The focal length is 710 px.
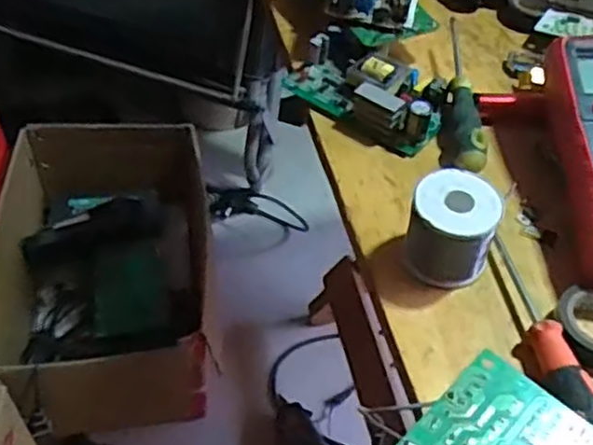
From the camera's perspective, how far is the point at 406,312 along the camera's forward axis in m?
0.42

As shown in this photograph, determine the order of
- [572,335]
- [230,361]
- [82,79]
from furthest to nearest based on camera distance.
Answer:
[82,79]
[230,361]
[572,335]

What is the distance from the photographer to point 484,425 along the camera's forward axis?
13.25 inches

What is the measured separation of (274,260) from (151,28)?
21.86 inches

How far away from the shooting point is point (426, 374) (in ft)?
1.31

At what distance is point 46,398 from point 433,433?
0.56m

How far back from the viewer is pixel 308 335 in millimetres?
1050

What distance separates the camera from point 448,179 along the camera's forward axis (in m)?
0.43

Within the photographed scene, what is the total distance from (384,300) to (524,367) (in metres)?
0.09

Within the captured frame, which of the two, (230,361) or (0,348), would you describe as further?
(230,361)

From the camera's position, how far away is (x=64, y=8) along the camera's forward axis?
122.2 cm

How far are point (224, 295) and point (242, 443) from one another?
0.23 metres

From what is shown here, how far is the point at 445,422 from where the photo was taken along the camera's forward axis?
337 millimetres

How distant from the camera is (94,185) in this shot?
108.8 centimetres

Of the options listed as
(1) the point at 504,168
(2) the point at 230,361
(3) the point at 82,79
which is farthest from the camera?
(3) the point at 82,79

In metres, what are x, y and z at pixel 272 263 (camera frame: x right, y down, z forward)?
(-0.037, 0.064, 1.111)

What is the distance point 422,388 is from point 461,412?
5.3 cm

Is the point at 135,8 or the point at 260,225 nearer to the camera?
the point at 260,225

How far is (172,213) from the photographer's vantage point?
3.581ft

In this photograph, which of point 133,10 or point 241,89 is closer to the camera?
point 241,89

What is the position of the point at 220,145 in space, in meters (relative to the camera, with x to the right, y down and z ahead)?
(-0.132, -0.135, 1.244)

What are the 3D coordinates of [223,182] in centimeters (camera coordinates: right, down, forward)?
(-12.2, -6.7, 119.7)

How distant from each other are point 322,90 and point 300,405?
0.52 metres
